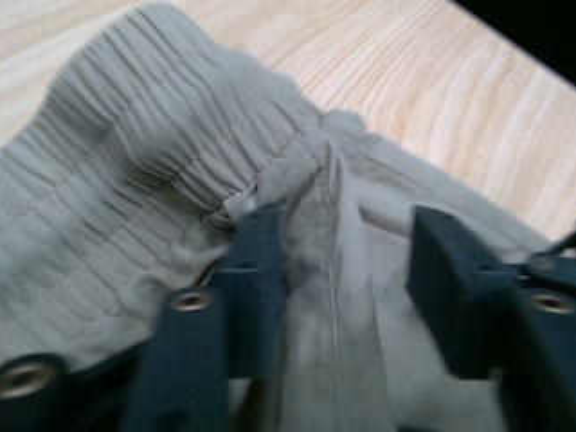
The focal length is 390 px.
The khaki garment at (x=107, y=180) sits 15.5 cm from the camera.
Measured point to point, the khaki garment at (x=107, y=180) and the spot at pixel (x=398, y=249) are 12.4 cm apart.
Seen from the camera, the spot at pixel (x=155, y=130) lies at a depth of 13.1 cm.
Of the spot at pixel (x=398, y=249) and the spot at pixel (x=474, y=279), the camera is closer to the spot at pixel (x=474, y=279).
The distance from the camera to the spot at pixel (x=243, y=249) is 8.4 cm.
